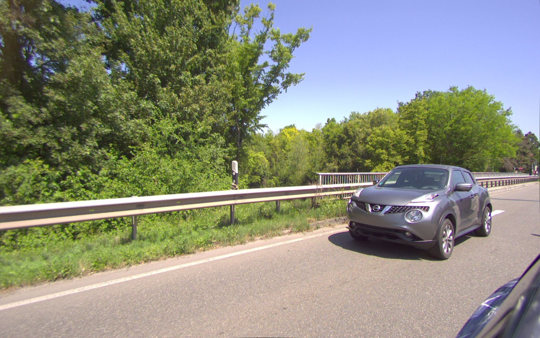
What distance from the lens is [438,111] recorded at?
42.0 metres

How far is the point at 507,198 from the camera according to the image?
1410cm

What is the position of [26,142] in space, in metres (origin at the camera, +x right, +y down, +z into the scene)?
(-4.73, -0.45, 5.52)

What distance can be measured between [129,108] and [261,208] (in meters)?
5.32

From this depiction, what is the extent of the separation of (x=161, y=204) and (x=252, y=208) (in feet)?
9.67

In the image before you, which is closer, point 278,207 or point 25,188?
point 25,188

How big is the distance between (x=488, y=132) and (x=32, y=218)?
51618mm

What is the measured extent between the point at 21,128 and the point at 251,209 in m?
5.02

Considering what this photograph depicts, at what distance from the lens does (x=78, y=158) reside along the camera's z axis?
654 cm

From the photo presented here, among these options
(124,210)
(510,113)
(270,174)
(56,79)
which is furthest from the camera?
(270,174)

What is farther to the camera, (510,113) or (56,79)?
(510,113)

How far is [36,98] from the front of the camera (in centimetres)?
665

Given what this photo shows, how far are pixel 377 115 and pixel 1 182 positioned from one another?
4724cm

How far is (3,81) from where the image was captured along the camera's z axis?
5699 millimetres

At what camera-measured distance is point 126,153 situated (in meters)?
8.56

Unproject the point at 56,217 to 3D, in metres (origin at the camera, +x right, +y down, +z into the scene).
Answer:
(-2.90, 0.68, 3.87)

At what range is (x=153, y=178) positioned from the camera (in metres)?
7.95

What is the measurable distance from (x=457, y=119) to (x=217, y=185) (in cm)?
4815

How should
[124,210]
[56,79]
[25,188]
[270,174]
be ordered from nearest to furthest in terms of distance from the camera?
1. [124,210]
2. [25,188]
3. [56,79]
4. [270,174]

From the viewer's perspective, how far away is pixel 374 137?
140 feet

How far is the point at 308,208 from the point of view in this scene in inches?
291

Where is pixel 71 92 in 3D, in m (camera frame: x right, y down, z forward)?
(-4.31, -1.55, 6.16)

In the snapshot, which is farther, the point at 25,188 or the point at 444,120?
the point at 444,120
